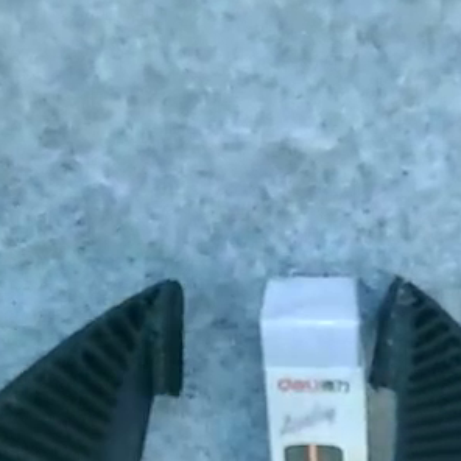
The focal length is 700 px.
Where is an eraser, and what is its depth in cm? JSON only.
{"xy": [313, 402], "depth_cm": 10.8}
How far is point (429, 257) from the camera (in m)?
0.118
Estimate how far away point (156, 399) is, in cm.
13.5
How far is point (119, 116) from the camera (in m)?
0.117
